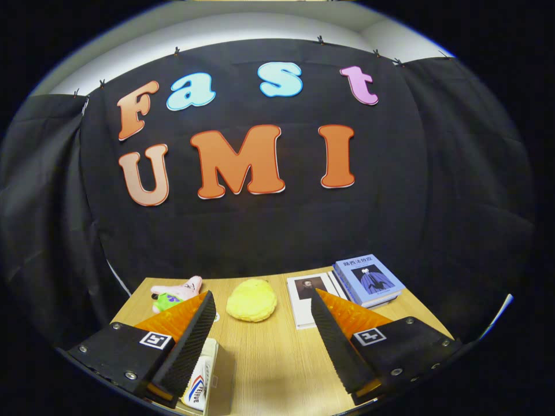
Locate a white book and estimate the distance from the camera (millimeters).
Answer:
(304, 300), 548 millimeters

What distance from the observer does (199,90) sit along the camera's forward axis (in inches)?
26.34

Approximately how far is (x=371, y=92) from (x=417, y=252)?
1.07 m

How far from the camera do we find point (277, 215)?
32.96 inches

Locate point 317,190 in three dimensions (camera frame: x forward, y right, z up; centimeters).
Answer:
(82.5, 17.6, 9.0)

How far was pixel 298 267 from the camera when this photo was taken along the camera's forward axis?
909 millimetres

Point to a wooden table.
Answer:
(274, 358)

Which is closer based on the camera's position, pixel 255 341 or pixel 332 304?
pixel 332 304

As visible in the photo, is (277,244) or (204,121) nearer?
(204,121)

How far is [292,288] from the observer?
625 millimetres

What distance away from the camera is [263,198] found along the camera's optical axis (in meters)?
0.81

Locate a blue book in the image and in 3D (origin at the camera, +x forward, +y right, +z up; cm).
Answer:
(370, 280), at (51.9, 30.5, -26.2)

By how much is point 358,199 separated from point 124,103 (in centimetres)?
139.3

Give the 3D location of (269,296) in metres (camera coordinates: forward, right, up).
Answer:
(0.511, -0.021, -0.301)

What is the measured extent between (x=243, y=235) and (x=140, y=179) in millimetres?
602

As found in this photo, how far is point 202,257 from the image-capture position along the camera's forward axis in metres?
0.85

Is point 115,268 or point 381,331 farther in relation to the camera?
point 115,268

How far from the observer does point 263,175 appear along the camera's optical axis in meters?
0.79

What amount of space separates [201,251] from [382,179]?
3.197 feet

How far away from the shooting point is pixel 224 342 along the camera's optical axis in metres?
0.39
